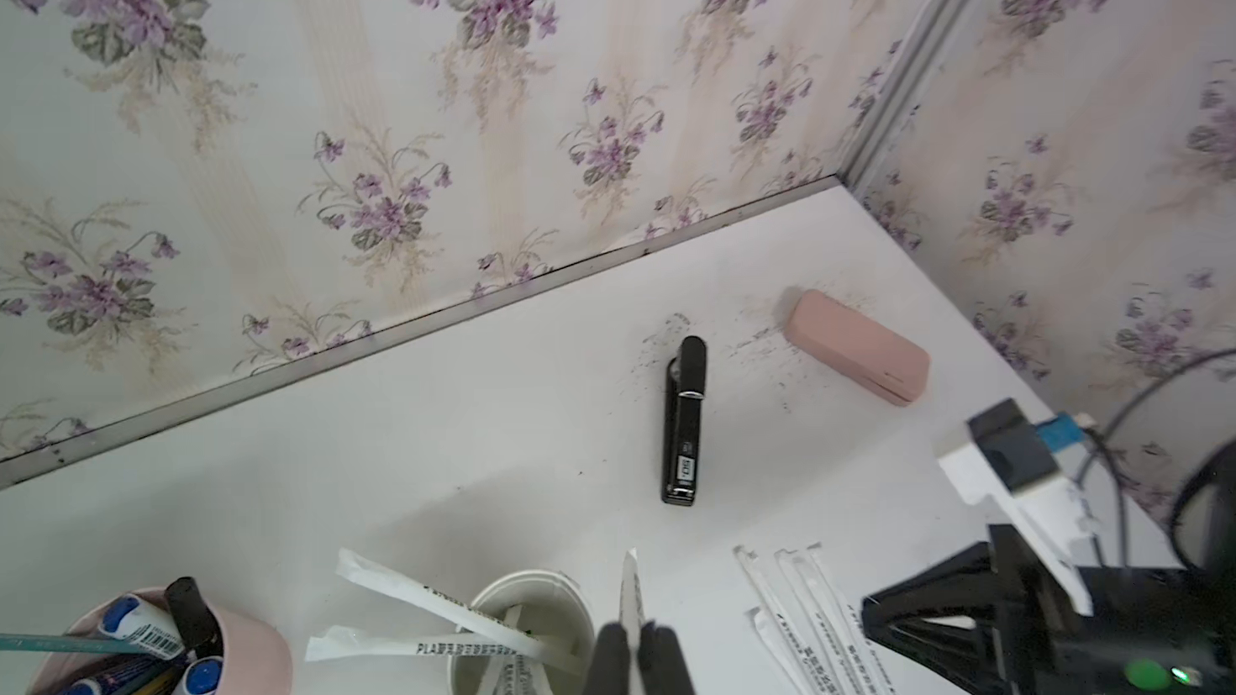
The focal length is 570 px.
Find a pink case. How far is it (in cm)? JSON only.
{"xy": [832, 332], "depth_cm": 65.0}
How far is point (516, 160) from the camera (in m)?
0.544
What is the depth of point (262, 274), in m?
0.482
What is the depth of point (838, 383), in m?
0.649
